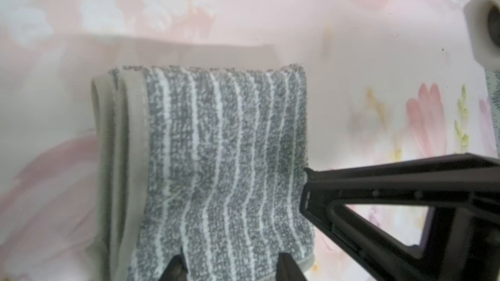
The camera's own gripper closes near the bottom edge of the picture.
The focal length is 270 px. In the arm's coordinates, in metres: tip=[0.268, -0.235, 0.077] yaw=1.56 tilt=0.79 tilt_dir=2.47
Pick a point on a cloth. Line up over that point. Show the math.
Cloth: at (201, 135)
Where the gripper would land: (184, 236)
Gap right in the image ≈ -0.002 m
Gap up in the image ≈ 0.046 m
Image right, in the arm's axes = (cos(yaw), sin(yaw)) = (cos(1.56), sin(1.56)) = (0.011, 1.000)
Image up, in the arm's axes = (-sin(yaw), cos(yaw)) = (-1.000, 0.011)
Move = gap right × image right + gap up × image up = -0.002 × (0.011, 1.000) + 0.046 × (-1.000, 0.011) = (-0.046, -0.001) m
Target = tip + move = (0.268, -0.235) + (-0.046, -0.001) = (0.222, -0.236) m
Distance to move = √((-0.046)² + (-0.001)²) = 0.046 m
Lined up before the move (within 0.02 m)? 0.046 ≥ 0.02, so no
